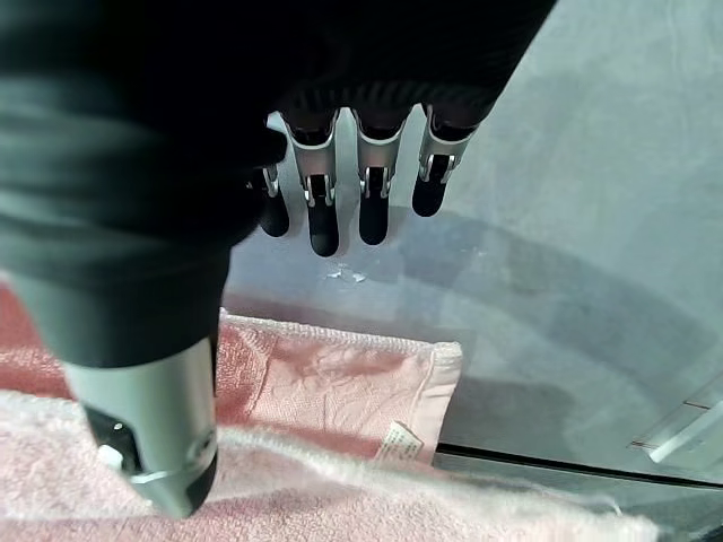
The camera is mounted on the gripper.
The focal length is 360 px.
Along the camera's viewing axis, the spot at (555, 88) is 18 centimetres out.
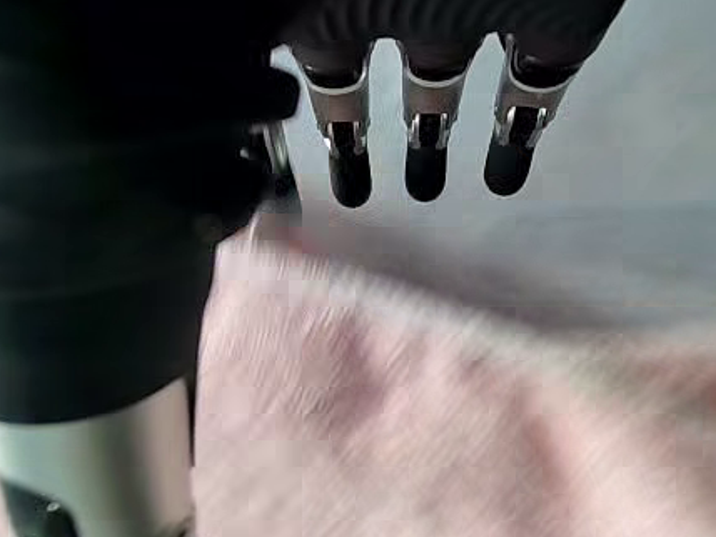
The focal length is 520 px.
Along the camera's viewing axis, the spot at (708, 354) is 27 centimetres out.
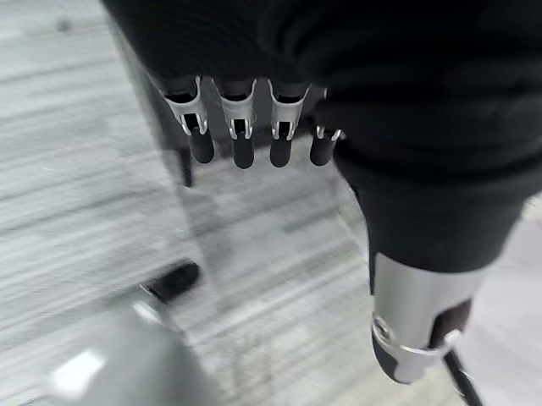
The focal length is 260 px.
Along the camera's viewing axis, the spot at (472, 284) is 9 centimetres out.
